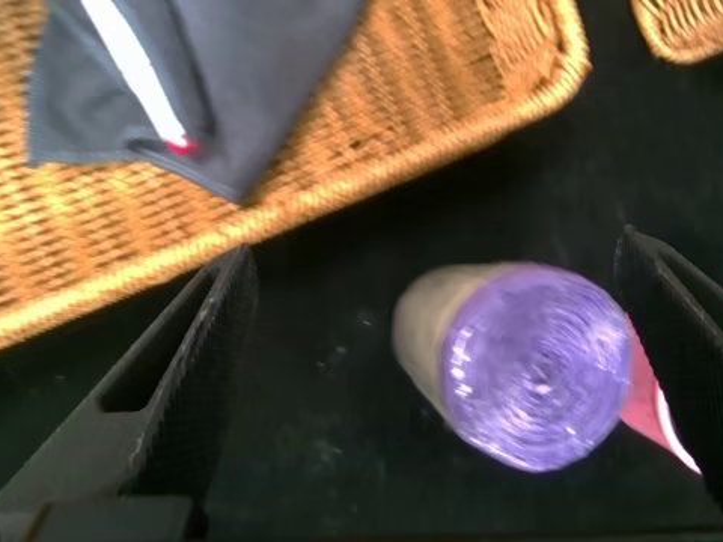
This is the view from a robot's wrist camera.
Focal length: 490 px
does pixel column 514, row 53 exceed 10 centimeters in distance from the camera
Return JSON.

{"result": true}

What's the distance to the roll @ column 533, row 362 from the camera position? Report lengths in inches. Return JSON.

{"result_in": 5.6}

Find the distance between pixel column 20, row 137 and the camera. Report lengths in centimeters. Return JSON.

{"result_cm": 22.9}

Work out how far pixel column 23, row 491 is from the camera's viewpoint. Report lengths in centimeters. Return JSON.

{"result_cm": 6.6}

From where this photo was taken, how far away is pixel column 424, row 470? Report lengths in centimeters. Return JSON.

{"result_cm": 25.5}

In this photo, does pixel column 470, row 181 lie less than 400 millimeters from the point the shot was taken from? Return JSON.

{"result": true}

